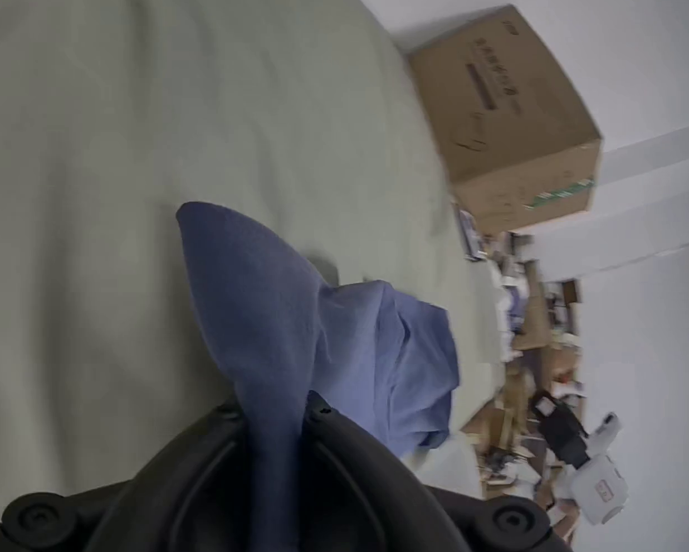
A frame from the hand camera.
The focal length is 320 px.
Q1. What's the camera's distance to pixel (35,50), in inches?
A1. I'd say 4in.

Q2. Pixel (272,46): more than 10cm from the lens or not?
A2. yes

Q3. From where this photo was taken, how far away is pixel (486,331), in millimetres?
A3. 811mm, roughly.

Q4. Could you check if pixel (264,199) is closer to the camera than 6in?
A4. no

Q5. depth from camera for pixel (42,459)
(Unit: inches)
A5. The camera is 3in from pixel (42,459).

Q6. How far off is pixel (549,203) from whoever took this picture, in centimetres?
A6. It's about 99cm away.

